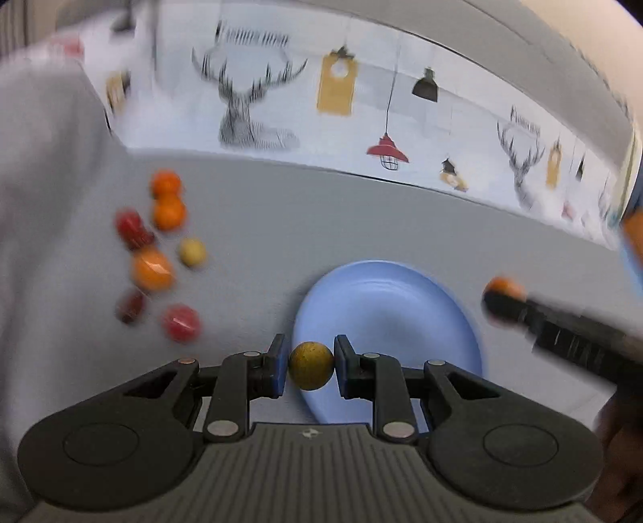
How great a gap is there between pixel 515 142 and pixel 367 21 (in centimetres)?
42.2

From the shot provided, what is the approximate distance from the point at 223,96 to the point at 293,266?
0.319 meters

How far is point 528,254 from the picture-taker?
445 mm

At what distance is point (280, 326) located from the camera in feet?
0.869

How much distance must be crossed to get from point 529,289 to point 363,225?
29.7cm

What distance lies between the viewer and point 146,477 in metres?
0.040

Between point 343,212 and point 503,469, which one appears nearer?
point 503,469

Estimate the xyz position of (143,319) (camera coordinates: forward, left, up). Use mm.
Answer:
(232, 149, -43)

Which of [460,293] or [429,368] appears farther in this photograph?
[460,293]

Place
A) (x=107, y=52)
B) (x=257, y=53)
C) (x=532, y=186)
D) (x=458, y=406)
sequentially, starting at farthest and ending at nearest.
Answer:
(x=532, y=186) > (x=257, y=53) > (x=107, y=52) > (x=458, y=406)

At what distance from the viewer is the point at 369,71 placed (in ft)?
1.401

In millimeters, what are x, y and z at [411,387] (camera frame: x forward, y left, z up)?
(93, -34, -40)

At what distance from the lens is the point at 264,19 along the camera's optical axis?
1.161 ft

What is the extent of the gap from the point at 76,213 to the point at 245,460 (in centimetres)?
35.1

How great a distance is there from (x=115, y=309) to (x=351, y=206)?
303 millimetres

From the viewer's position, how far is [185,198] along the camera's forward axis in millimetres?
322

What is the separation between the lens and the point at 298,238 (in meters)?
0.330

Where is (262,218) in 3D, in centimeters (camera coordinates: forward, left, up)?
(33.4, 5.7, 5.8)

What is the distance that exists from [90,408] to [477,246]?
0.476 meters

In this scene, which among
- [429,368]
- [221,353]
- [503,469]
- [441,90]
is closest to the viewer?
[503,469]

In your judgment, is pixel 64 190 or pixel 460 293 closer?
pixel 64 190

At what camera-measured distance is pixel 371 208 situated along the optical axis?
15.42 inches

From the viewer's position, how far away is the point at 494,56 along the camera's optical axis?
0.412 m
